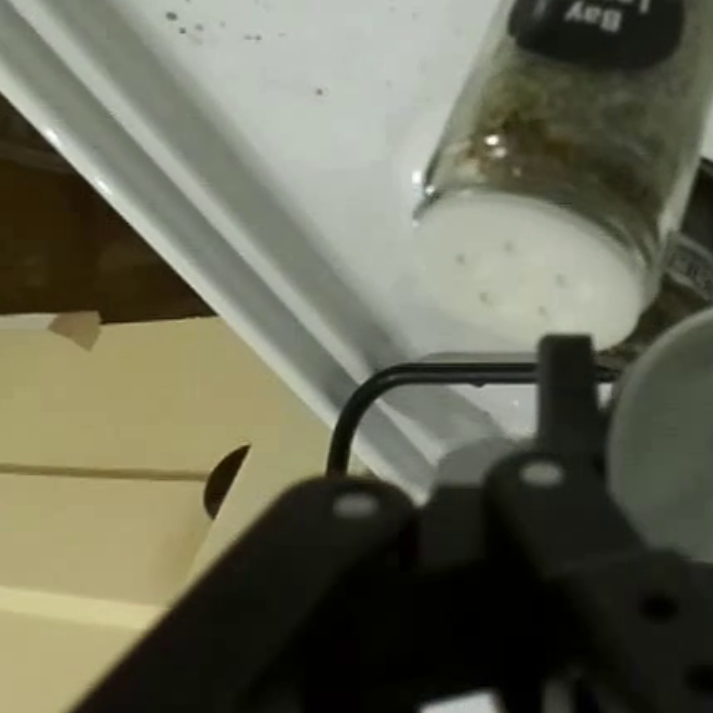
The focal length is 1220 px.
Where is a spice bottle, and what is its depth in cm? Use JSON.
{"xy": [559, 173], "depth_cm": 17.9}
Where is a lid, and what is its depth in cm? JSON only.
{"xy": [529, 273], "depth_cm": 18.9}
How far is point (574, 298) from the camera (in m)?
0.190
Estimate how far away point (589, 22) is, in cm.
19.4
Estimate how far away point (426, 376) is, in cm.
40.0
